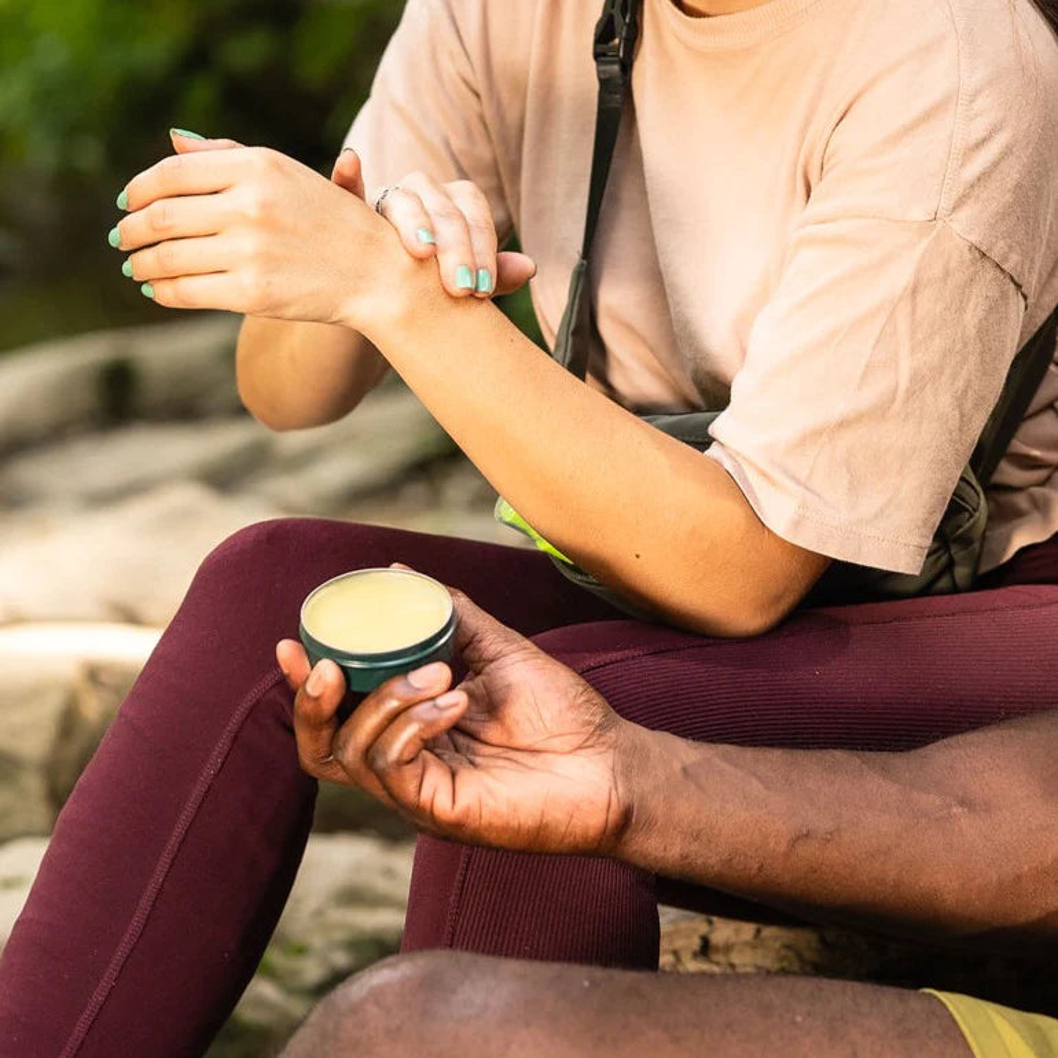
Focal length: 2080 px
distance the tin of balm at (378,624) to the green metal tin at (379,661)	5.1 cm
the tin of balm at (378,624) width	8.1 cm
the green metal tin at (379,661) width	7.6 cm
